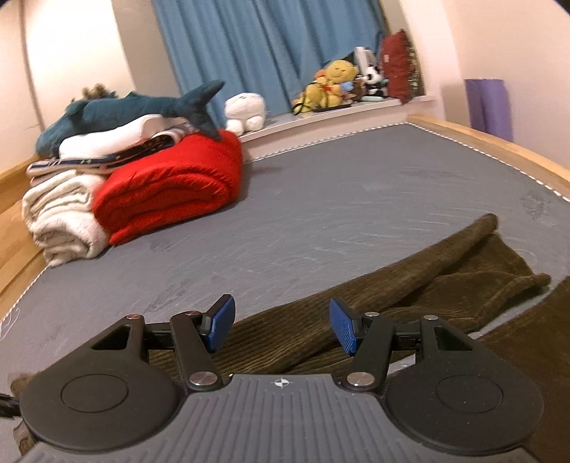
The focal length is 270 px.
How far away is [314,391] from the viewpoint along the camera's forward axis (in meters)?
0.054

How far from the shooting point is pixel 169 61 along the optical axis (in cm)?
154.0

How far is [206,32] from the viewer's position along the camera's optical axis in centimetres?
148.3

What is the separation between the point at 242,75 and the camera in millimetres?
1669

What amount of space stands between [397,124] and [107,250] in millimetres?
1489

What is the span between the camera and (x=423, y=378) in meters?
0.054

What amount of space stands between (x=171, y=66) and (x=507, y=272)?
220.9 centimetres

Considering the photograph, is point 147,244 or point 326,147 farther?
point 326,147

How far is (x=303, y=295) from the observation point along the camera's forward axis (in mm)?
423

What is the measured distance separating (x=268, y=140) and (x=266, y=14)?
112.2cm

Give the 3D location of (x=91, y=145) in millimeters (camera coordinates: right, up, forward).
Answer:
(-791, 397, 843)

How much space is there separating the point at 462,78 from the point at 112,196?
68.55 inches

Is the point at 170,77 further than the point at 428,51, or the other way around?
the point at 170,77

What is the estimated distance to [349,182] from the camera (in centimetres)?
74.9

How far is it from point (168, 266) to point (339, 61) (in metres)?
1.352

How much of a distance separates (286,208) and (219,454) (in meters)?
0.708

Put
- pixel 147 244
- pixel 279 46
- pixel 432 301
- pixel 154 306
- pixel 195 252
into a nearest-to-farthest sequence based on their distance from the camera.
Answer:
1. pixel 432 301
2. pixel 154 306
3. pixel 195 252
4. pixel 147 244
5. pixel 279 46

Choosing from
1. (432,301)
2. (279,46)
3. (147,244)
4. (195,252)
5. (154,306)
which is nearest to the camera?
(432,301)

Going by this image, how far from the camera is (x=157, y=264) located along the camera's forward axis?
0.687m

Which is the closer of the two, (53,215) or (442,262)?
(442,262)

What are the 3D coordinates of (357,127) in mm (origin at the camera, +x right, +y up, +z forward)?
(369, 568, 1219)

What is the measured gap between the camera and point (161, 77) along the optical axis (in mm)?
1401

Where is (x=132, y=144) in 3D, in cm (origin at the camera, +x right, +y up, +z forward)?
(-56.0, 35.8, 83.5)
